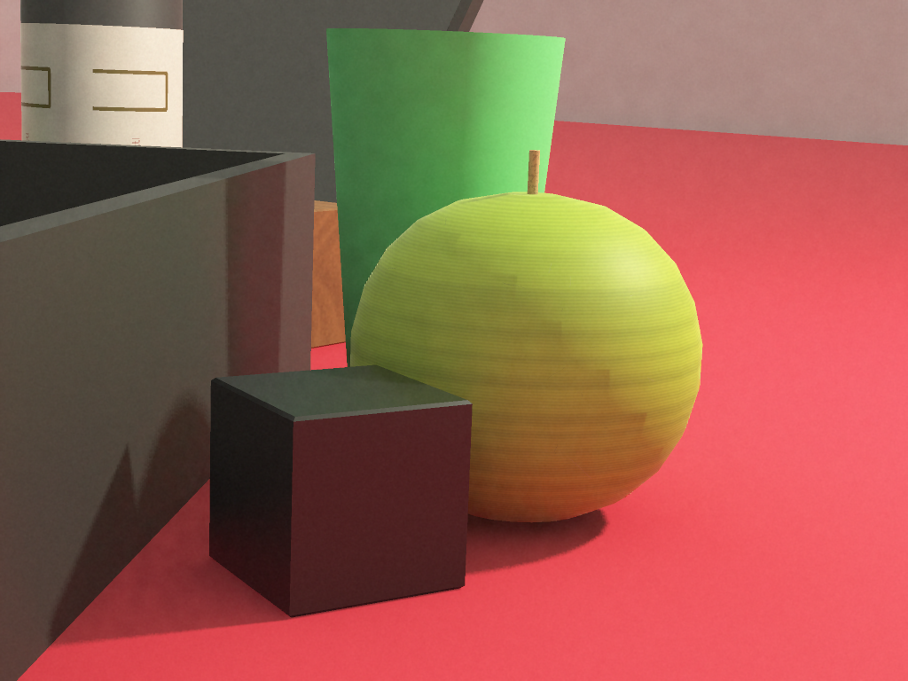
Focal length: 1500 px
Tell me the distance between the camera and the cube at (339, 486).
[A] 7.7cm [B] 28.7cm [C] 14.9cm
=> B
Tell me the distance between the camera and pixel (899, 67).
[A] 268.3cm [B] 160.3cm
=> A
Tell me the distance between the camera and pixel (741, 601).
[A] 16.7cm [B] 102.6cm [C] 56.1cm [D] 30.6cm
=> D
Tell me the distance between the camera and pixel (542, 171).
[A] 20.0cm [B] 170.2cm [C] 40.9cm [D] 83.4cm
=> C
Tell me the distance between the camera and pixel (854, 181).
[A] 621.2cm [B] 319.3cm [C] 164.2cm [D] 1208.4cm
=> C
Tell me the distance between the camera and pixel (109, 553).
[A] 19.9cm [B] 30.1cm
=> B
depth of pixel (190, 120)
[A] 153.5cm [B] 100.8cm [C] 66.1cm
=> B
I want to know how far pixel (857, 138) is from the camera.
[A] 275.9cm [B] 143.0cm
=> A
